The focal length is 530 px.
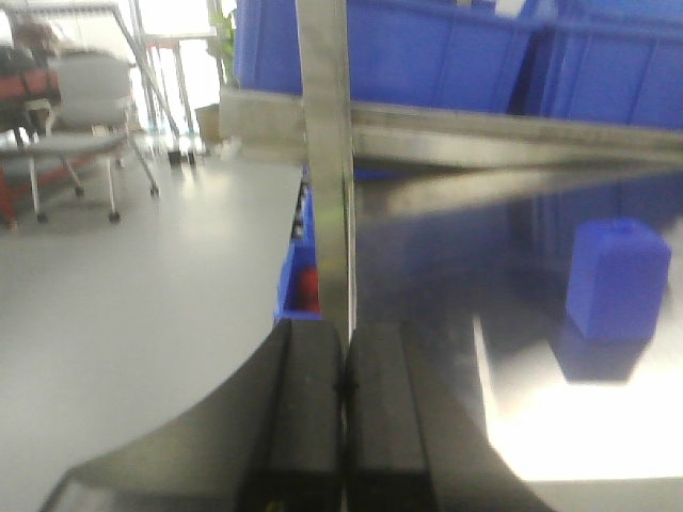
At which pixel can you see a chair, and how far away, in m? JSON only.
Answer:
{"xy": [86, 107], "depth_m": 3.085}

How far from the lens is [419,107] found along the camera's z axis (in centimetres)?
83.7

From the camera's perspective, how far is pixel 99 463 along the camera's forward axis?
62 mm

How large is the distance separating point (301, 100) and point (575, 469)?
59.3 cm

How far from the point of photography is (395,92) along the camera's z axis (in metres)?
0.826

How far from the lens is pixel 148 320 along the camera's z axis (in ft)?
5.867

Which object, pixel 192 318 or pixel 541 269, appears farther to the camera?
pixel 192 318

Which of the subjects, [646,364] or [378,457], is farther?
[646,364]

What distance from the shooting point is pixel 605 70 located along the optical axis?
78.1 centimetres

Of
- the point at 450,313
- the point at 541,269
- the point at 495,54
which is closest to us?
the point at 450,313

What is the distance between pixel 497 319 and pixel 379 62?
53.3 centimetres

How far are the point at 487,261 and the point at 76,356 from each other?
1500 millimetres

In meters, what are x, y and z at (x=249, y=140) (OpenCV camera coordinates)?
(-0.115, -0.134, 0.776)

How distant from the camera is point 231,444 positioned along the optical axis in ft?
0.226

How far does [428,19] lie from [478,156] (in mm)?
223

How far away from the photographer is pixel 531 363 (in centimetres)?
33.5

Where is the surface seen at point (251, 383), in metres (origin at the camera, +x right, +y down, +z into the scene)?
(-0.013, 0.025, 0.088)

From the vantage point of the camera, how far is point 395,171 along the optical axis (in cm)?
76.5
